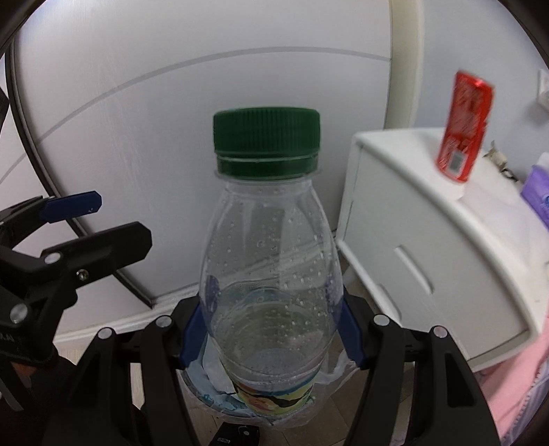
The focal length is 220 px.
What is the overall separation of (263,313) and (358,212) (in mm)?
375

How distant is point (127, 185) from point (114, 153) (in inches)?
2.90

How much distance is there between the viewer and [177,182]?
15.47 inches

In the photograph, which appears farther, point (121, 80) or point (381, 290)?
point (381, 290)

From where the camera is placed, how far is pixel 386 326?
7.1 centimetres

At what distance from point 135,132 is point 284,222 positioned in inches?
14.39

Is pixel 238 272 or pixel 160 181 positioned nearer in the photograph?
pixel 238 272

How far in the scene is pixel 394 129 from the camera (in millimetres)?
534

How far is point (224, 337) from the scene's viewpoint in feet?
0.27

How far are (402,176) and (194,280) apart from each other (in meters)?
0.60

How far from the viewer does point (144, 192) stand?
37.0 centimetres

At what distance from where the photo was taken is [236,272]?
0.248ft

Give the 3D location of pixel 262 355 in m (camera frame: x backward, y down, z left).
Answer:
(-0.081, 0.058, 0.005)

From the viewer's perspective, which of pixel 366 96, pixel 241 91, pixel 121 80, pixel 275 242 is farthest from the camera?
pixel 366 96

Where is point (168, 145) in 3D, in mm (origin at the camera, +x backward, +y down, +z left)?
(-338, -141, 192)

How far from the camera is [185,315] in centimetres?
8.3

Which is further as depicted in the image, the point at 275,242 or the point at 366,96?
the point at 366,96

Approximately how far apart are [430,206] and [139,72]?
1.545ft

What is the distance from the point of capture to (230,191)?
2.92 inches

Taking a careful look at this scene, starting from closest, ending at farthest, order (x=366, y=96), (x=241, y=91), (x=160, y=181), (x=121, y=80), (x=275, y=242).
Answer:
(x=275, y=242) < (x=121, y=80) < (x=241, y=91) < (x=160, y=181) < (x=366, y=96)

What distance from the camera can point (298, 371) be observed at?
87mm

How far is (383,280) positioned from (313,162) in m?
0.40

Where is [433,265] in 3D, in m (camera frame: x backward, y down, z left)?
(-0.243, 0.059, -0.231)
